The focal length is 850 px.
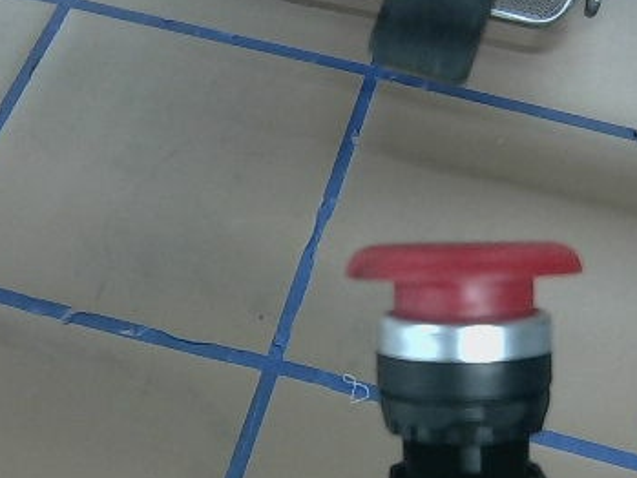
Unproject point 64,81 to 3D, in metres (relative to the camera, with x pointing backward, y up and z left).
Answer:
(-0.633, 0.112, 0.180)

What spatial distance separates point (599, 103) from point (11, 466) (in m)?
0.459

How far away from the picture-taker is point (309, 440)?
49.7cm

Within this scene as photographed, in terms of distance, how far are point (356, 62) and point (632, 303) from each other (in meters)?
0.264

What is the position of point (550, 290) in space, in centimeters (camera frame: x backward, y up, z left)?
(-53.7, -3.3, -15.0)

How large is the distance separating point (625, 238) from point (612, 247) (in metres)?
0.012

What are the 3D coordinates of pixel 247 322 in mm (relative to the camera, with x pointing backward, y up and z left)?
(-537, -52, 45)

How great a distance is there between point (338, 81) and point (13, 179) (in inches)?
9.18

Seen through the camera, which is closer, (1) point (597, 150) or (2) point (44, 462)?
(2) point (44, 462)

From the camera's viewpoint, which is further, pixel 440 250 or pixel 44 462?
pixel 44 462

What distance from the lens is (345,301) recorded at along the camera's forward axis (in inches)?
21.26

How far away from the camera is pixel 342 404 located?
1.665 ft

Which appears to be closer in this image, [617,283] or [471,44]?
[471,44]

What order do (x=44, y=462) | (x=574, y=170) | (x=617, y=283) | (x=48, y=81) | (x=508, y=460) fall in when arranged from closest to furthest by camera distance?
1. (x=508, y=460)
2. (x=44, y=462)
3. (x=617, y=283)
4. (x=574, y=170)
5. (x=48, y=81)

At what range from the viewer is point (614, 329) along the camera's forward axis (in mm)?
522

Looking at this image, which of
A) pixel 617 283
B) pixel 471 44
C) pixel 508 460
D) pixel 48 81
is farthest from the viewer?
pixel 48 81

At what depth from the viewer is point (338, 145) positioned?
0.599 meters

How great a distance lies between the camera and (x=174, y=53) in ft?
2.109

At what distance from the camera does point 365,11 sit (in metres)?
0.657

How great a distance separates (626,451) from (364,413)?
0.159 m

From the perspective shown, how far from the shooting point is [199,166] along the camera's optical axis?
23.38 inches

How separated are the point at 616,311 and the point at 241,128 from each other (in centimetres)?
28.4

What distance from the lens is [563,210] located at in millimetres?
566
